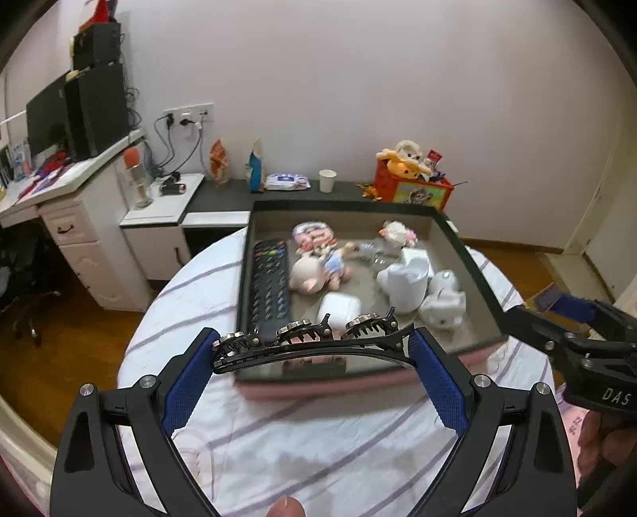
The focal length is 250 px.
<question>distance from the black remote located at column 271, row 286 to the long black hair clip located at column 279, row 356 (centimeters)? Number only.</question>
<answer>16.8</answer>
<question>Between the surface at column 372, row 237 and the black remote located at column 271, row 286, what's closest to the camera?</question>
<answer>black remote located at column 271, row 286</answer>
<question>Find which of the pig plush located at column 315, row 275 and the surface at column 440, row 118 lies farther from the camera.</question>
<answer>surface at column 440, row 118</answer>
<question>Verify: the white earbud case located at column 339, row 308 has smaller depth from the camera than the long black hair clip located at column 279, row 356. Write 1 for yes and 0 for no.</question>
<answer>0</answer>
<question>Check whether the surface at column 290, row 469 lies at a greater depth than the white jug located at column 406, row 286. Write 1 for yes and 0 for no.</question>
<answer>0</answer>
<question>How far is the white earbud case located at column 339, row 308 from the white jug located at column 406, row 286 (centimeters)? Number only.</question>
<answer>7.4</answer>
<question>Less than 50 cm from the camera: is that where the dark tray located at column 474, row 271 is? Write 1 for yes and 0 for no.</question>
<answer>1</answer>
